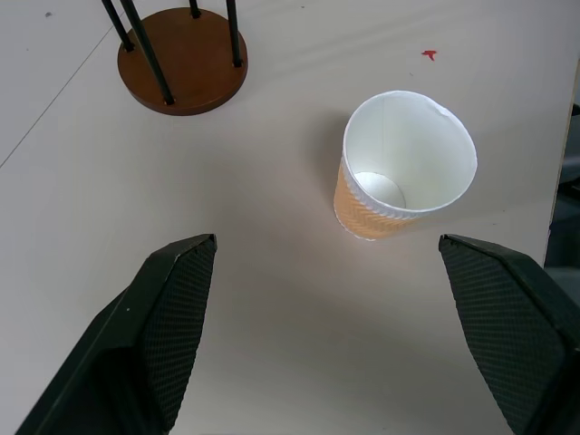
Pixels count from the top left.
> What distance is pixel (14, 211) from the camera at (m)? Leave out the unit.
0.277
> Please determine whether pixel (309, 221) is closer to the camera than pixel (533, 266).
Nope.
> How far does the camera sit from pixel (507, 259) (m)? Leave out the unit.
0.076
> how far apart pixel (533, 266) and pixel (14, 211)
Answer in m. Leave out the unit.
0.337
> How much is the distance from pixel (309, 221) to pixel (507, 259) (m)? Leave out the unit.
0.200
